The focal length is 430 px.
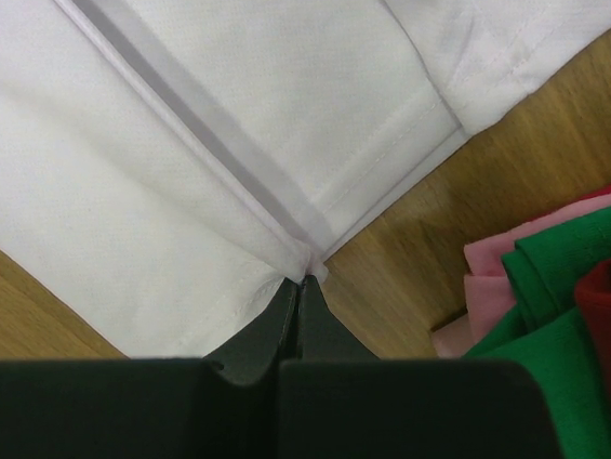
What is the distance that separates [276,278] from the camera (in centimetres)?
16.6

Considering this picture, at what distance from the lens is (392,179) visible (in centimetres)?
15.1

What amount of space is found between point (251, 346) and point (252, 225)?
0.068m

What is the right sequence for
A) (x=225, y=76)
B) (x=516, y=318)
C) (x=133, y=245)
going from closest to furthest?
(x=516, y=318)
(x=225, y=76)
(x=133, y=245)

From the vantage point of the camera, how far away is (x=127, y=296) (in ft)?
0.571

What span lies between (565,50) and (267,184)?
10.7cm

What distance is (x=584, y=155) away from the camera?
0.145m

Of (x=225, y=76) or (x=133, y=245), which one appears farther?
(x=133, y=245)

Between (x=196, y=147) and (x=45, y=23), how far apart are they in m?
0.059

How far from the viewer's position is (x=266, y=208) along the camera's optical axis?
15.8cm

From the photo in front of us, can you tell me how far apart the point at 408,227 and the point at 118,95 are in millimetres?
111

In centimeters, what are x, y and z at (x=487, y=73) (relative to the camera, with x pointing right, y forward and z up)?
(5.8, 13.2, 5.0)

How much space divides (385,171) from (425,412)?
0.410 feet

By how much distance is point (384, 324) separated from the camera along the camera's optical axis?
17.3 cm

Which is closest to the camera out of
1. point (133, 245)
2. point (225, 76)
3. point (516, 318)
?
point (516, 318)

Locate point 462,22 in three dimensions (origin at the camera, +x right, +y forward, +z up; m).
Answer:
(0.048, 0.128, 0.064)

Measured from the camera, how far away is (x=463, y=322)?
6.55 inches

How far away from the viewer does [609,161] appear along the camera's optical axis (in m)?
0.146

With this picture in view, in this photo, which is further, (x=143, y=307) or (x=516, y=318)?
(x=143, y=307)

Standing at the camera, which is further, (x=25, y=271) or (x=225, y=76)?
(x=25, y=271)

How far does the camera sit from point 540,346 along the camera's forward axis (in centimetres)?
10.7

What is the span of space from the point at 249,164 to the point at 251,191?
0.010 meters

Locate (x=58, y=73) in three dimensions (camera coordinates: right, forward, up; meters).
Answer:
(-0.080, 0.139, 0.051)
